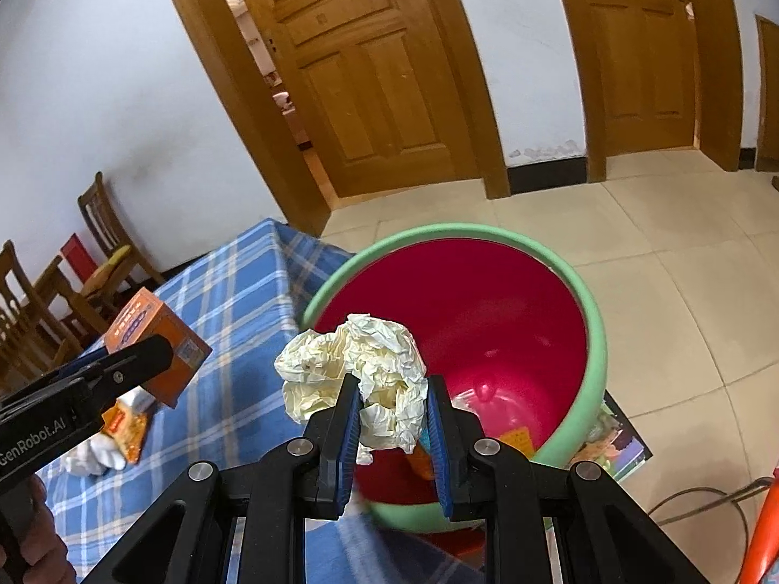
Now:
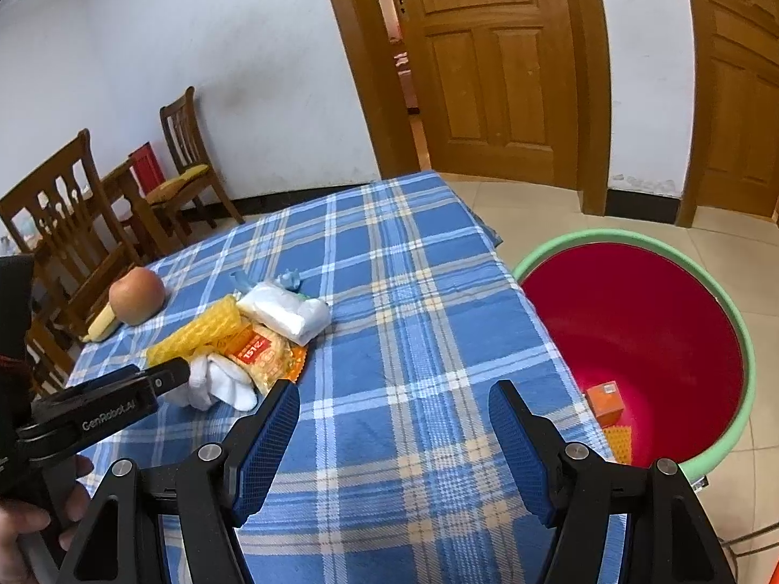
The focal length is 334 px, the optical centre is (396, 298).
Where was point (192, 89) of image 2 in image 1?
[101, 174]
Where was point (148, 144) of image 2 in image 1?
[74, 235]
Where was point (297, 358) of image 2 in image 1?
[141, 423]
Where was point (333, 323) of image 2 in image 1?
hidden
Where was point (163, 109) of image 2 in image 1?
[80, 198]
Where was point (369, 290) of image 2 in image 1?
hidden
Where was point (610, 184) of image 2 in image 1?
[508, 163]
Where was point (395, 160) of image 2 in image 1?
[295, 200]
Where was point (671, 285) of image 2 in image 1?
[501, 266]
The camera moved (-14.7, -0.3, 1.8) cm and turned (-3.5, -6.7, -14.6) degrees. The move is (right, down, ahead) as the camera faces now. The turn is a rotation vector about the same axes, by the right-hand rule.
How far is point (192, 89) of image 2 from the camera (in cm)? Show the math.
Match in image 1: (101, 174)
Lens distortion: too large to triangulate
Estimated depth ≈ 127.2 cm
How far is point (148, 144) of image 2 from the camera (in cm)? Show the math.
Match in image 1: (74, 235)
Lens distortion: too large to triangulate
Estimated depth ≈ 160.0 cm
